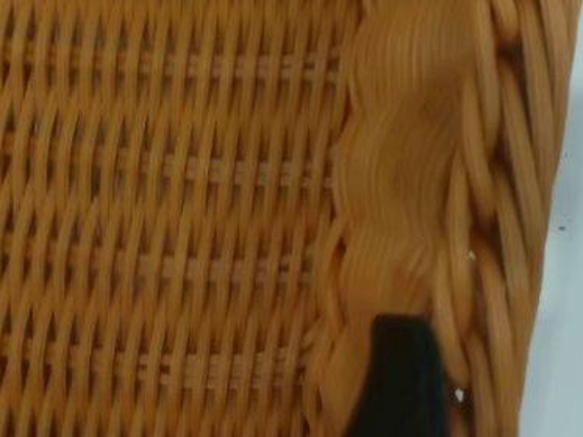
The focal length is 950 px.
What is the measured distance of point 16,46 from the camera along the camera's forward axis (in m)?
0.22

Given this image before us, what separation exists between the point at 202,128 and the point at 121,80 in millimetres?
23

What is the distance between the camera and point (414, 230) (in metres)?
0.16

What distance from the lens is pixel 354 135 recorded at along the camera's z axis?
20.1cm

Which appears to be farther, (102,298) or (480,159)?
(102,298)

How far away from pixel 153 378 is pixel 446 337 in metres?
0.10

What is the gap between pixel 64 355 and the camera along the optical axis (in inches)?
8.86

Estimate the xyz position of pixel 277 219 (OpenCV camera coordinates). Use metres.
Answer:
(-0.003, 0.000, 0.217)

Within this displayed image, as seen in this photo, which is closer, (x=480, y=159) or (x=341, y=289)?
(x=480, y=159)

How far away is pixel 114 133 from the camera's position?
220mm

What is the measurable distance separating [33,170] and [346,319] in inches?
3.28

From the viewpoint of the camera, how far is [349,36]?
0.685ft

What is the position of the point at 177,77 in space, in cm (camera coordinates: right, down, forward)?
(-2.6, -3.2, 21.6)

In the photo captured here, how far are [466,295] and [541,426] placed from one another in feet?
0.30

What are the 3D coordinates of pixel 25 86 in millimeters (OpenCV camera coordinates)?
(-62, -31, 224)

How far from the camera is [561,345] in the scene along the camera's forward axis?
0.21 metres

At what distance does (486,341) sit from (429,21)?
0.06 meters

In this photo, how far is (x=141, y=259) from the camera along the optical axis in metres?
0.22

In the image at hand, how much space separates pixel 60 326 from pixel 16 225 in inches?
1.02

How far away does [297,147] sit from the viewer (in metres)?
0.21
